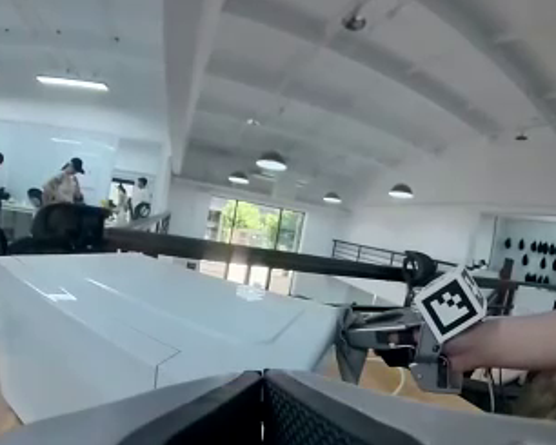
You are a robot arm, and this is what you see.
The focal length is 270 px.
<question>Looking at this photo, what's the depth of the spot at pixel x=218, y=151 in meters? Round it. Leave out the unit.</question>
<answer>6.3</answer>
<question>Judge whether the spot at pixel x=357, y=80 lies more than 2.1 m away from the camera.</question>
<answer>yes</answer>
<question>what depth is the spot at pixel x=395, y=22 at
Report lengths in meters. Round it. Leave out the unit.</question>
<answer>2.8</answer>
<question>Okay, the spot at pixel x=79, y=220 versus the spot at pixel x=420, y=338: which one's closer to the camera?</question>
<answer>spot at pixel x=420, y=338</answer>
<question>Please tell me the depth of the spot at pixel x=340, y=46 as seen from the camera. Report lengths in meters. Round it. Leave out the unit.</question>
<answer>3.4</answer>
<question>Need depth of the spot at pixel x=315, y=169 from the camera. Report lengths in meters. Round it. Leave out the unit.</question>
<answer>6.4</answer>
<question>Estimate, in the real 3D scene, the distance from the spot at pixel x=218, y=151 to the spot at pixel x=395, y=22. Report lengths in meters. Round it. Leave out the unit.</question>
<answer>4.6</answer>
